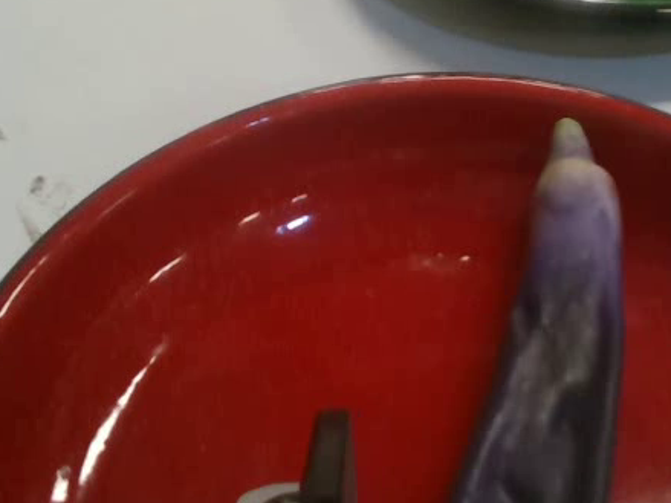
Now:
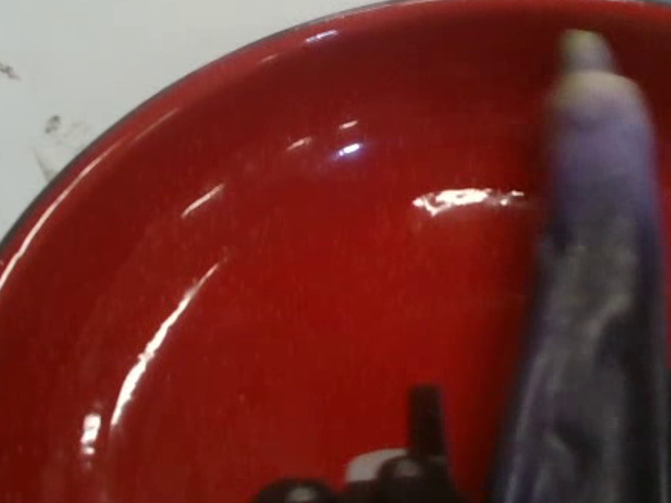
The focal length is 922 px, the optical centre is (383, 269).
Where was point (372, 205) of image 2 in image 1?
[330, 268]
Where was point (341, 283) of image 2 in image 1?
[299, 341]
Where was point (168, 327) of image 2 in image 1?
[137, 382]
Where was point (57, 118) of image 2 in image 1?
[41, 178]
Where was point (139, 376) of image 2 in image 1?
[110, 427]
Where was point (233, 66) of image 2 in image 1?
[204, 141]
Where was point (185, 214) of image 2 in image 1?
[156, 276]
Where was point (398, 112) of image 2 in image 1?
[356, 182]
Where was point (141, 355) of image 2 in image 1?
[112, 407]
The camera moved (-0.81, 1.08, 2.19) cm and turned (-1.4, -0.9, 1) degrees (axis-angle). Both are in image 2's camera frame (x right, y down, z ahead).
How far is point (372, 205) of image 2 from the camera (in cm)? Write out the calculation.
Same point in image 1: (330, 268)
Lens distortion: small
With the camera's turn undone = (330, 268) rotated by (1.4, 0.9, -1) degrees = (344, 246)
Parallax in y = 246 - 205 = 41 px
Pixels from centre = 246 - 269 = -23 px
Depth = (focal length * move down - pixels from centre * move ahead) / parallax = (922 * 1.08 - (-23) * 2.19) / 41 = (995.76 - (-50.37)) / 41 = 1046.13 / 41 = 25.5 cm
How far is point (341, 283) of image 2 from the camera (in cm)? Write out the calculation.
Same point in image 1: (299, 341)
Lens distortion: small
With the camera's turn undone = (299, 341) rotated by (1.4, 0.9, -1) degrees = (315, 320)
Parallax in y = 320 - 283 = 37 px
Pixels from centre = 320 - 269 = 51 px
Depth = (focal length * move down - pixels from centre * move ahead) / parallax = (922 * 1.08 - 51 * 2.19) / 37 = (995.76 - 111.69) / 37 = 884.07 / 37 = 23.9 cm
